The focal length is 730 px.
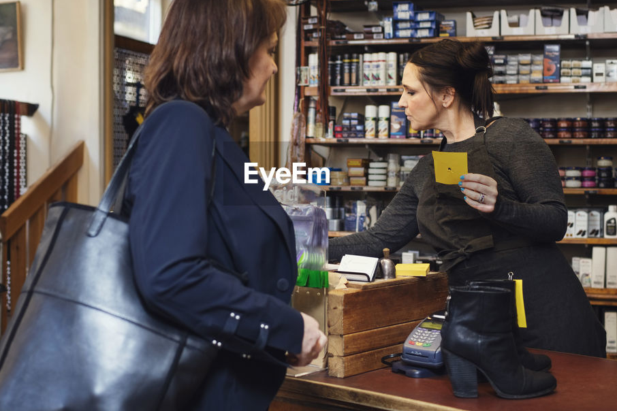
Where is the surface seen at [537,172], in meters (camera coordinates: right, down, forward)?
(0.68, -0.10, 2.15)

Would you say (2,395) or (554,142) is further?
(554,142)

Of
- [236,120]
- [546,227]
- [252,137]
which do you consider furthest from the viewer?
[236,120]

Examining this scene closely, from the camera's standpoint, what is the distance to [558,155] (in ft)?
14.7

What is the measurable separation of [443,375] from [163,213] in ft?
2.92

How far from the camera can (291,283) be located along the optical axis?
136 cm

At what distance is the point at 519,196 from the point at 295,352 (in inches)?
45.6

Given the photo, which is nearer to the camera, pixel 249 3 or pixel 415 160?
pixel 249 3

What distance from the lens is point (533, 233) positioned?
2096 mm

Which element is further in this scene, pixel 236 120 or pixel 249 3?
pixel 236 120

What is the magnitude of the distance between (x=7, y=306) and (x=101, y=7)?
220 centimetres

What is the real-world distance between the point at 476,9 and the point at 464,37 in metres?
0.28

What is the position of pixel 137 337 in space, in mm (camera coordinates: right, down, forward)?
(-265, 206, 1177)

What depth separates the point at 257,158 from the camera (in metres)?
4.43

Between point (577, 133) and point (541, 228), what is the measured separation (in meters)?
2.27

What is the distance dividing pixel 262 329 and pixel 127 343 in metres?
0.21

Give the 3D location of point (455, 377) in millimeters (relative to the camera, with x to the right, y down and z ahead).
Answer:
(309, 361, 1539)

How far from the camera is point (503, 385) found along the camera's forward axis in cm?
152

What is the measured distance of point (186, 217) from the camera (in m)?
1.17

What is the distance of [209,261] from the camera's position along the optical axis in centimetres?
120

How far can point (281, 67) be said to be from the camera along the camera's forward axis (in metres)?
5.05

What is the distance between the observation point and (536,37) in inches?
163

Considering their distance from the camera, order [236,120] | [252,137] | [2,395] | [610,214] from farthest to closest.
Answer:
[236,120] > [252,137] > [610,214] > [2,395]
